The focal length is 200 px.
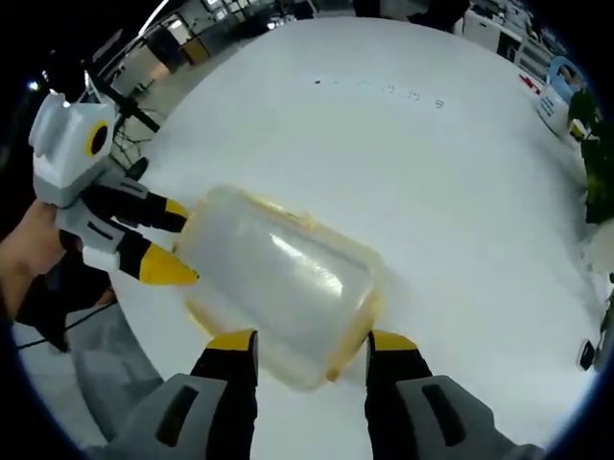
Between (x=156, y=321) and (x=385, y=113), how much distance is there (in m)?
0.47

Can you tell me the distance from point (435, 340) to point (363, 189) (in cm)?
17.5

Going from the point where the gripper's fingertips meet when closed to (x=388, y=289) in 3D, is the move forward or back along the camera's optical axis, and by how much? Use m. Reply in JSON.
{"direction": "forward", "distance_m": 0.049}

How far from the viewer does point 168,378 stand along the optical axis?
0.21 m

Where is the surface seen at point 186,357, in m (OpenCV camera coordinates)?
(-0.175, 0.173, 0.209)

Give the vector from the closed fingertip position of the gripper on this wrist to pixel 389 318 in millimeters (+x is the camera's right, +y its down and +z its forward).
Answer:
(63, 22, 40)

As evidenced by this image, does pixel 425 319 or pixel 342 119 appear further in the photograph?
pixel 342 119

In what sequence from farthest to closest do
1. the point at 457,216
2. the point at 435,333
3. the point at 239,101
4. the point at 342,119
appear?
the point at 239,101 > the point at 342,119 > the point at 457,216 > the point at 435,333

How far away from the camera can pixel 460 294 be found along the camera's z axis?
0.502 feet

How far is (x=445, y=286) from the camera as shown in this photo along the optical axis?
0.16m

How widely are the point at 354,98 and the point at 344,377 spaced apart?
1.195 ft

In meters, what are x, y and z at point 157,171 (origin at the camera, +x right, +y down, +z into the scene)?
(-0.351, -0.149, 0.354)

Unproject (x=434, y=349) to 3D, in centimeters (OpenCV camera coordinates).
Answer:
(11.9, 10.9, 14.6)

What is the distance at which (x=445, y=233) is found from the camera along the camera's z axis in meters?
0.17

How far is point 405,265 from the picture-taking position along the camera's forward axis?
0.582 ft

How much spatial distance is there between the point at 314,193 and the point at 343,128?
104mm

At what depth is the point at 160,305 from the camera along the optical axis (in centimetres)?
24.5

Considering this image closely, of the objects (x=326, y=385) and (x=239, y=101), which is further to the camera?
(x=239, y=101)

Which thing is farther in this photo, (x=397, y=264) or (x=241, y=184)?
(x=241, y=184)

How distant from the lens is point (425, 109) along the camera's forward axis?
21.9 cm

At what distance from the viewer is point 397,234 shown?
0.19m

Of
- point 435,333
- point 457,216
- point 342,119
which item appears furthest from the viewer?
point 342,119

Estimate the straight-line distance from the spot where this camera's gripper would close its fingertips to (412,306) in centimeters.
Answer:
9.3

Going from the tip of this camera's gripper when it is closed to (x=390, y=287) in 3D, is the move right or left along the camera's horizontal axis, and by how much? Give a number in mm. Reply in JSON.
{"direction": "right", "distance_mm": 65}

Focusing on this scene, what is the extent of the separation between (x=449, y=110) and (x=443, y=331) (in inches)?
11.79

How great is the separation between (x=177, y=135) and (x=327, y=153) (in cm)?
40.5

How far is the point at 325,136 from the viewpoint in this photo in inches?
9.62
